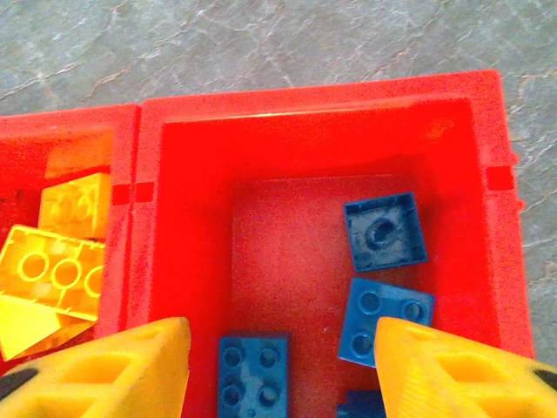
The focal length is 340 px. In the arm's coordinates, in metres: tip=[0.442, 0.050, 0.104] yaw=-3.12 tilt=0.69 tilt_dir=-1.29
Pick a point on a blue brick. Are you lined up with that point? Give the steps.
Blue brick: at (252, 363)
Where the gripper would land if lowered vertically: (317, 309)
Error right in the picture ≈ -0.026 m
Error up in the picture ≈ -0.022 m
Picture right, in the arm's axes = (cos(yaw), sin(yaw)) = (cos(-3.12), sin(-3.12)) = (-1.000, -0.022)
Picture up, in the arm's axes = (-sin(yaw), cos(yaw)) = (0.022, -1.000)
Move = error right × picture right + error up × picture up = -0.026 × (-1.000, -0.022) + (-0.022) × (0.022, -1.000) = (0.026, 0.023) m
New position = tip + move = (0.442, 0.050) + (0.026, 0.023) = (0.468, 0.073) m
Length of the move = √(0.026² + 0.023²) = 0.035 m
Lined up (within 0.02 m)? 0.035 ≥ 0.02, so no
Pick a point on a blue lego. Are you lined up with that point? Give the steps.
Blue lego: at (384, 228)
Where the gripper would land if lowered vertically: (317, 309)
Error right in the picture ≈ 0.034 m
Error up in the picture ≈ 0.037 m
Picture right, in the arm's axes = (cos(yaw), sin(yaw)) = (cos(-3.12), sin(-3.12)) = (-1.000, -0.022)
Picture up, in the arm's axes = (-sin(yaw), cos(yaw)) = (0.022, -1.000)
Move = error right × picture right + error up × picture up = 0.034 × (-1.000, -0.022) + 0.037 × (0.022, -1.000) = (-0.033, -0.038) m
New position = tip + move = (0.442, 0.050) + (-0.033, -0.038) = (0.409, 0.012) m
Length of the move = √((-0.033)² + (-0.038)²) = 0.050 m
Lined up (within 0.02 m)? 0.050 ≥ 0.02, so no
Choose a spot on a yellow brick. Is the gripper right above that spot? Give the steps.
Yellow brick: at (74, 206)
Where the gripper would land if lowered vertically: (317, 309)
Error right in the picture ≈ -0.118 m
Error up in the picture ≈ 0.051 m
Picture right, in the arm's axes = (cos(yaw), sin(yaw)) = (cos(-3.12), sin(-3.12)) = (-1.000, -0.022)
Picture up, in the arm's axes = (-sin(yaw), cos(yaw)) = (0.022, -1.000)
Move = error right × picture right + error up × picture up = -0.118 × (-1.000, -0.022) + 0.051 × (0.022, -1.000) = (0.119, -0.048) m
New position = tip + move = (0.442, 0.050) + (0.119, -0.048) = (0.561, 0.002) m
Length of the move = √(0.119² + (-0.048)²) = 0.128 m
Lined up (within 0.02 m)? 0.128 ≥ 0.02, so no
